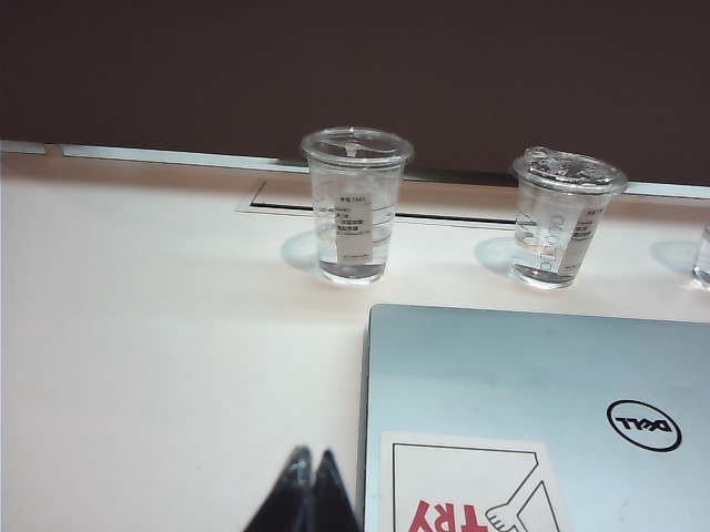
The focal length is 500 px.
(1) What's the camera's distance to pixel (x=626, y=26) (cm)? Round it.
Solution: 60cm from the camera.
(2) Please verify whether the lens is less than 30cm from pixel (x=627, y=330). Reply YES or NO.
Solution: NO.
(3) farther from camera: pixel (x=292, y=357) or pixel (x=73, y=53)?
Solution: Pixel (x=73, y=53) is the more distant one.
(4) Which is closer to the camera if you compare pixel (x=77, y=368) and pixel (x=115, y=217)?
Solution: Closer: pixel (x=77, y=368)
